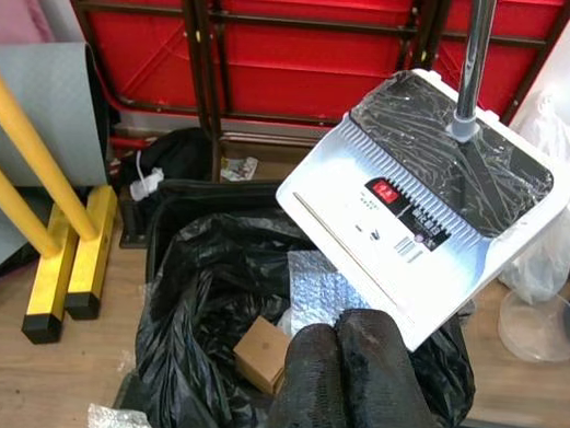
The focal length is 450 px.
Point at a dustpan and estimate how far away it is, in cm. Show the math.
Location: (430, 209)
Edges: (372, 91), (522, 251)
Apparent span = sqrt((522 - 372)^2 + (251 - 91)^2) = 219 px
Real span ≈ 25.2 cm
Distance from the camera = focal length * real span / apparent span = 450 * 25.2 / 219 = 51.8 cm
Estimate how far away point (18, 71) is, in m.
0.763
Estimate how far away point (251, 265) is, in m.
0.796
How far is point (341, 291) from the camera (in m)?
0.740
